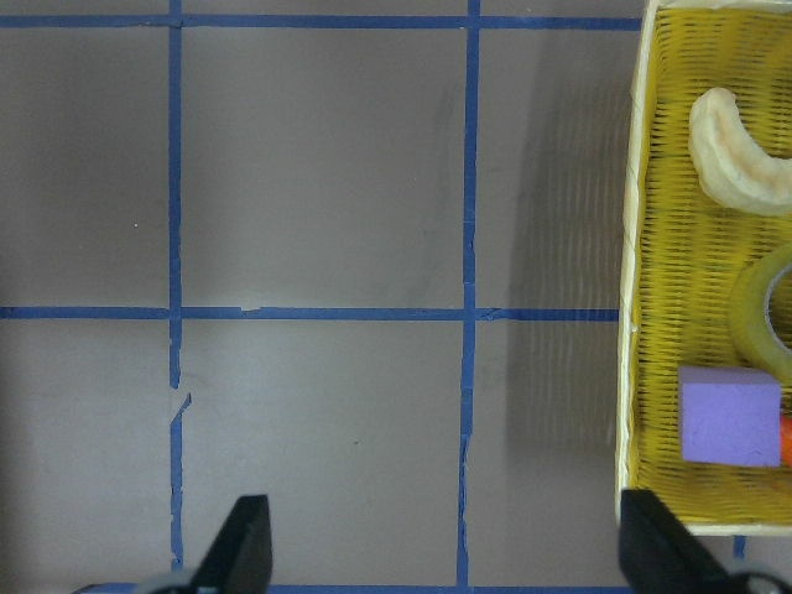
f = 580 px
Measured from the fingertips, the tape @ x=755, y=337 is 14.2 in away.
